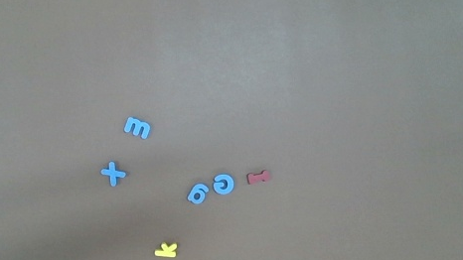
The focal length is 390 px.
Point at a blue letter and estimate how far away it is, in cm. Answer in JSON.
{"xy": [139, 125], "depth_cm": 58.4}
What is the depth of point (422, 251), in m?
0.626
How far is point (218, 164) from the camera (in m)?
0.599
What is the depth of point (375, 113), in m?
0.595
